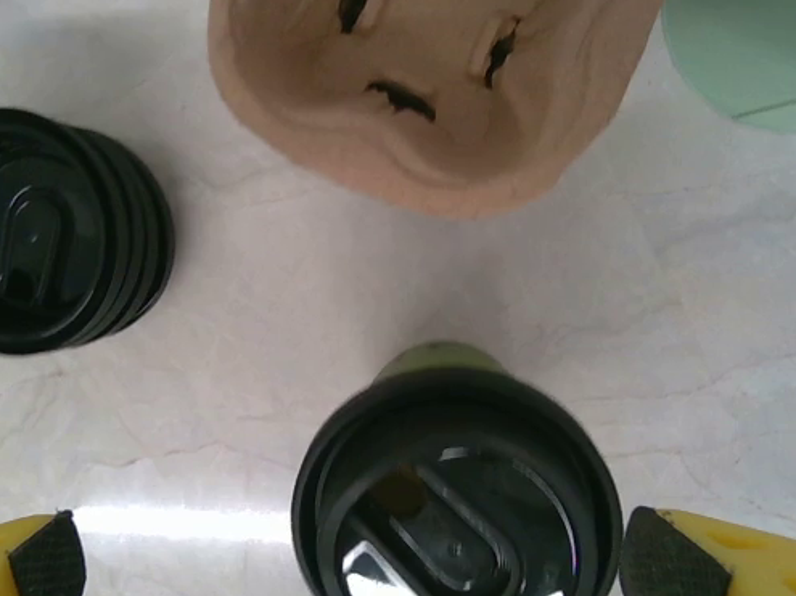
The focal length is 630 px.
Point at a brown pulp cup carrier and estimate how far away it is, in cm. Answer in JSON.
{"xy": [431, 63], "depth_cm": 19.2}
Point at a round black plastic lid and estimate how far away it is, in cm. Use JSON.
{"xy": [13, 253], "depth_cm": 24.5}
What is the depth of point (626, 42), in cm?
14.5
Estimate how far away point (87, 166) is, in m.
0.220
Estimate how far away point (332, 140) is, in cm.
15.9
